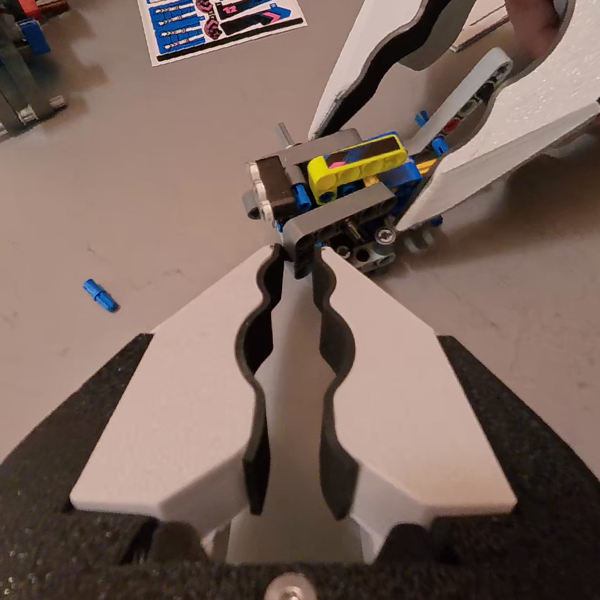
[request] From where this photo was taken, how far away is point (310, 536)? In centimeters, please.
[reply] 14.2 cm
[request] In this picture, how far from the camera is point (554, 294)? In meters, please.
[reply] 0.169 m
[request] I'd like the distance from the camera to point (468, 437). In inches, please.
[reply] 2.9 in
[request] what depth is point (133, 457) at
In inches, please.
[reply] 2.8 in
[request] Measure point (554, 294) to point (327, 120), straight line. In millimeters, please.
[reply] 107 mm
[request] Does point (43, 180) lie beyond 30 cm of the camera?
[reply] nope
